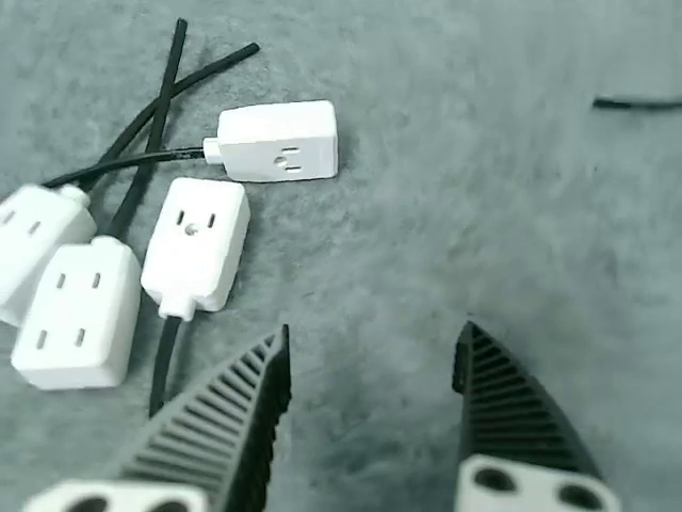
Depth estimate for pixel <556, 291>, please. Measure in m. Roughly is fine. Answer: The camera is 0.17 meters from pixel <556, 291>.
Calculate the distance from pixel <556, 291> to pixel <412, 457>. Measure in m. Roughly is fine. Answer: 0.08 meters or so.
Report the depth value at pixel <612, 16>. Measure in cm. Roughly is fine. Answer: I'd say 24 centimeters.
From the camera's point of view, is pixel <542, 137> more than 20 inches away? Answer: no
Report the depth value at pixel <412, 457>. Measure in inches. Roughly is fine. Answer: I'd estimate 6 inches.
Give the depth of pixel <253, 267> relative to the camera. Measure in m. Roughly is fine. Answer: Around 0.17 meters.
